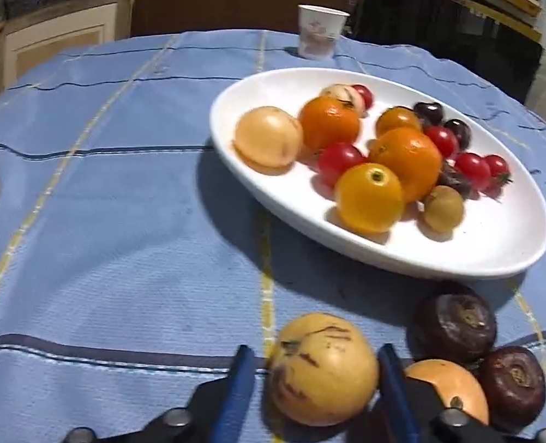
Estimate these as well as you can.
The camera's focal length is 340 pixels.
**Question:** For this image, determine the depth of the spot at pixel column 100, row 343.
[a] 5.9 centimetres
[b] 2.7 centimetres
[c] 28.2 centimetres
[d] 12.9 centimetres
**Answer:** [d] 12.9 centimetres

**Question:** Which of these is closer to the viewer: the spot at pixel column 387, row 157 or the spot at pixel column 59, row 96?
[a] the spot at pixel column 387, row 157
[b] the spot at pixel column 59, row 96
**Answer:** [a] the spot at pixel column 387, row 157

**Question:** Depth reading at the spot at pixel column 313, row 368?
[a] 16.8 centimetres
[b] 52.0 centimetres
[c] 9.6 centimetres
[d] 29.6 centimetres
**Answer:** [c] 9.6 centimetres

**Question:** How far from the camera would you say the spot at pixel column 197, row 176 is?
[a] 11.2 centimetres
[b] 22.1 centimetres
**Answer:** [b] 22.1 centimetres

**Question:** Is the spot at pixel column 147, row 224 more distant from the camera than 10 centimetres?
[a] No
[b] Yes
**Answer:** [b] Yes

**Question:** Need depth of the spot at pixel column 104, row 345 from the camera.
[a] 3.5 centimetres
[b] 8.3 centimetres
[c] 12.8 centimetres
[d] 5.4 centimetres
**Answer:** [c] 12.8 centimetres

